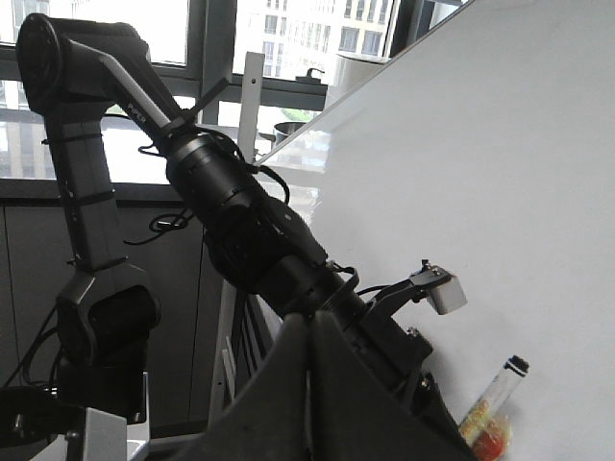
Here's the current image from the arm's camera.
> I'm wondering how far the metal stand @ (253,96) is from point (25,194). Use millimetres.
487 mm
> Compare the depth of point (589,414) and the metal stand @ (253,96); which is closer to the camera?
point (589,414)
> Along the viewing direction, how far away is point (398,77)? Use millimetres.
851 mm
